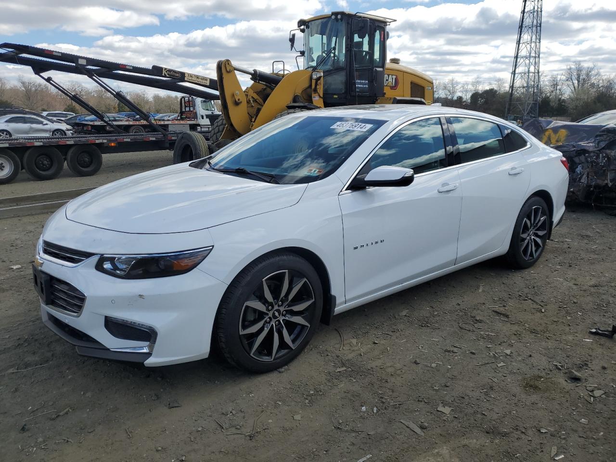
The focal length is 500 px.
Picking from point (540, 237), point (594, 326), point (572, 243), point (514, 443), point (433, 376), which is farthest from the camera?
point (572, 243)

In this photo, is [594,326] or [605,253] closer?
[594,326]

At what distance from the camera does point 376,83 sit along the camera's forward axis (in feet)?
36.1

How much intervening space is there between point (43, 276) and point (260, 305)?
4.27 ft

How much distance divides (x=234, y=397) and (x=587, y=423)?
1.98 metres

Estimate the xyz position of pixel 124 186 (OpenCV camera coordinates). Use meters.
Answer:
(-1.35, -0.33, 3.67)

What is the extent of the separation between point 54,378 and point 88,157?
462 inches

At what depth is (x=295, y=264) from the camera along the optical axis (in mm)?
3102

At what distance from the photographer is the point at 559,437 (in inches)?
103

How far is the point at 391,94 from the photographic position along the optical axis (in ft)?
39.8

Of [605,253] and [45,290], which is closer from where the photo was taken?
[45,290]

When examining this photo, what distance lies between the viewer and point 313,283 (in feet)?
10.6

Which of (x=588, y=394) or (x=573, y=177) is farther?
(x=573, y=177)

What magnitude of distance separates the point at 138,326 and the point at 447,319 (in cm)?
245

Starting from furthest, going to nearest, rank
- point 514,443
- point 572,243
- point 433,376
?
point 572,243
point 433,376
point 514,443

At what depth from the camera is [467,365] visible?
131 inches

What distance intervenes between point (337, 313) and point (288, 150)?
131 centimetres

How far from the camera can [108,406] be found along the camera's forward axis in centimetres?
287

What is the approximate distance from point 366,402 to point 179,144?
872cm

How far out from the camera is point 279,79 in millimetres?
10805

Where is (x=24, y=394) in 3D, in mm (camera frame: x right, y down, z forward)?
(-1683, 974, 2969)

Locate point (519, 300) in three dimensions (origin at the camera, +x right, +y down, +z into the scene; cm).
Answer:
(187, 61, 441)

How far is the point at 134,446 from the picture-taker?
8.36 feet
